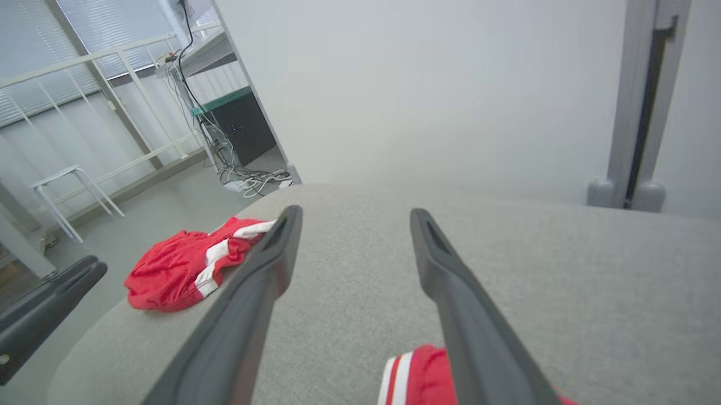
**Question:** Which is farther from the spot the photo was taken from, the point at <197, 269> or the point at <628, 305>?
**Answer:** the point at <197, 269>

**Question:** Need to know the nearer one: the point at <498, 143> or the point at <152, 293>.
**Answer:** the point at <152, 293>

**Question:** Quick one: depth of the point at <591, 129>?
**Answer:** 44.8 cm

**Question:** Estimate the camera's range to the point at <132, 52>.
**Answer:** 249.7 cm

